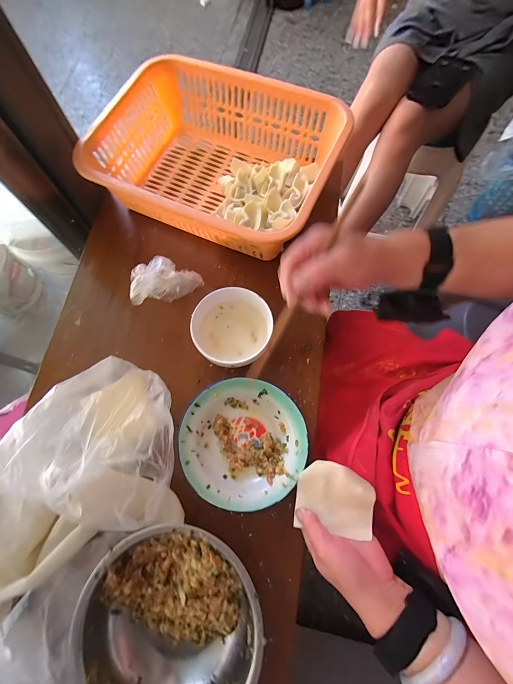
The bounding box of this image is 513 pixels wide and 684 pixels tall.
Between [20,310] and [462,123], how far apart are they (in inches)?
63.12

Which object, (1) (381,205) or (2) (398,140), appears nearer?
(2) (398,140)

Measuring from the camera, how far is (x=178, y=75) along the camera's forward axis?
0.537 metres

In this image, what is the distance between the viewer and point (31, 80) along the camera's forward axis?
0.404 meters

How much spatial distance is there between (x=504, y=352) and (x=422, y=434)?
100 millimetres

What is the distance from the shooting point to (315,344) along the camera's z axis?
44.3 cm

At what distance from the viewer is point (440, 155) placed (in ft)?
2.602

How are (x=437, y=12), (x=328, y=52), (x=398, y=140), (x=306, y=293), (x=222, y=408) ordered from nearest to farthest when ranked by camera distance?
(x=306, y=293) → (x=222, y=408) → (x=398, y=140) → (x=437, y=12) → (x=328, y=52)

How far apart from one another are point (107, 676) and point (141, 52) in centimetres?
238.0

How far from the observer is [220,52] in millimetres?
1684

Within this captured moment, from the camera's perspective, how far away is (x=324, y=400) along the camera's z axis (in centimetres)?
53.5

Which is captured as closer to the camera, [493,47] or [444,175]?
[493,47]

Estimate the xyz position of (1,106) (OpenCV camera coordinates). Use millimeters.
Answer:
(-348, -314, 401)

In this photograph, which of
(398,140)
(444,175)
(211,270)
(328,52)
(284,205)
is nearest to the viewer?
(284,205)

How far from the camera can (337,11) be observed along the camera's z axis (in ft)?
5.785

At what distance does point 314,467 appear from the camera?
0.340 m

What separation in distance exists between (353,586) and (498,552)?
6.01 inches

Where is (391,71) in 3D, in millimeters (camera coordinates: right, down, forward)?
(255, -503, 590)

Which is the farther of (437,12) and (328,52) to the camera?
(328,52)

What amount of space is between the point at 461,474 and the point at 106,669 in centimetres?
41.9

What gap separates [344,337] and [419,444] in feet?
1.116

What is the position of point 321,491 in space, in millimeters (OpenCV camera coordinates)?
(80, 190, 329)

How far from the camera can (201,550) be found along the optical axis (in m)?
0.298
